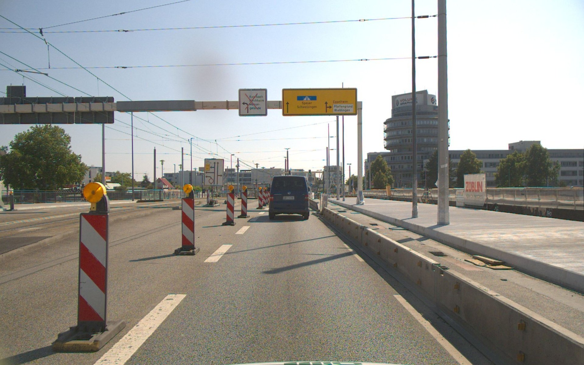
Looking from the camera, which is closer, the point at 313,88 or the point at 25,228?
the point at 25,228

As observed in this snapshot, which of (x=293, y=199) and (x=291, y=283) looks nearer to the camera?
(x=291, y=283)

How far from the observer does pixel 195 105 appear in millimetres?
38279

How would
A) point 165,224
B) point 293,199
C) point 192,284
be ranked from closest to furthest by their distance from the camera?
1. point 192,284
2. point 165,224
3. point 293,199

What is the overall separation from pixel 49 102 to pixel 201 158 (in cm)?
1309

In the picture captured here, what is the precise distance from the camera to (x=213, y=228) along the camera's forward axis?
17295mm

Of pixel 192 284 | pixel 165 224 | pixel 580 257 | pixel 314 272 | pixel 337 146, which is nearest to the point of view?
pixel 192 284

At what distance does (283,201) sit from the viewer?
21.6 meters

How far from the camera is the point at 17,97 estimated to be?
39.0 metres

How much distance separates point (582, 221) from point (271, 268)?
1218 centimetres

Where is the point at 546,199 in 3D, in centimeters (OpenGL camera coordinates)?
(1047, -78, -2059)

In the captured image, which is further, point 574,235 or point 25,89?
point 25,89

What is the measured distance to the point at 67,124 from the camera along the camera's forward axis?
3892 centimetres

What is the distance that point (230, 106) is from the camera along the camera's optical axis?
3826cm

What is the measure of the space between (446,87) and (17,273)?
1402cm

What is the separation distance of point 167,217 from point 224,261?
556 inches

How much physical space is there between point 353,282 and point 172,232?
974 cm

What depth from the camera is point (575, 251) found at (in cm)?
982

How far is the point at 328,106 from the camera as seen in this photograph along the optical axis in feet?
125

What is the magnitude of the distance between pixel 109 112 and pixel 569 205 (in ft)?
108

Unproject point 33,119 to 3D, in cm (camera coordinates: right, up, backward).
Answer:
(-2098, 459, -3907)

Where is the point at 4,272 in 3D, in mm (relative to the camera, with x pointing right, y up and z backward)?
(-4945, -1496, -8311)

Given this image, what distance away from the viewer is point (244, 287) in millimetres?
7344
